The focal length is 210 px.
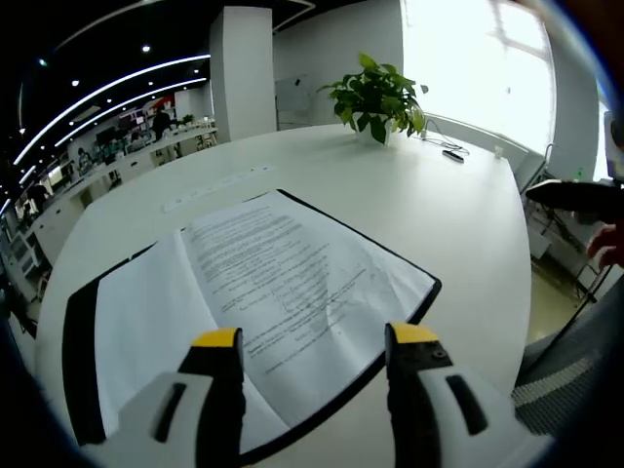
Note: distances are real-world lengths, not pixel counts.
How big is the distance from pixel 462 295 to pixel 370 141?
2.219 feet

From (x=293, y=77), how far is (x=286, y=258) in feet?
11.45

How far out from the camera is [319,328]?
0.493ft

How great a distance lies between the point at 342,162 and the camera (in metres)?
0.52

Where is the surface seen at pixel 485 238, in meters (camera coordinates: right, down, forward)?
(0.280, 0.008, 0.250)

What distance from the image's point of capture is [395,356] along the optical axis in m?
0.07

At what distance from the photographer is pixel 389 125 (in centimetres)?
62.4

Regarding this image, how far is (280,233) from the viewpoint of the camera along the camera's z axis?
25.1 cm

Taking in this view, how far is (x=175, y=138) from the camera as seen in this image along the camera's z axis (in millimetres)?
1840

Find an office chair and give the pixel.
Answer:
(570, 390)

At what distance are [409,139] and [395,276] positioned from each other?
3.133 feet

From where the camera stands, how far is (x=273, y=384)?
11.3cm

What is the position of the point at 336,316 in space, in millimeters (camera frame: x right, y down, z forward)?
(19, 68, 158)

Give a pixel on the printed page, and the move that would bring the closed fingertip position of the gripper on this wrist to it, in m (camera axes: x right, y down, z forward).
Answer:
[284, 283], offset (-0.032, -0.012, 0.073)

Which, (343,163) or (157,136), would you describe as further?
(157,136)

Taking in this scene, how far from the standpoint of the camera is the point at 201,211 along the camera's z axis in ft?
1.09

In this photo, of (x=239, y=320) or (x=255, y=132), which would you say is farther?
(x=255, y=132)

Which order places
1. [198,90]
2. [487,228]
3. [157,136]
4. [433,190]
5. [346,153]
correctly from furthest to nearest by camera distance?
[198,90], [157,136], [346,153], [433,190], [487,228]

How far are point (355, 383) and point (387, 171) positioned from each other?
1.522 ft
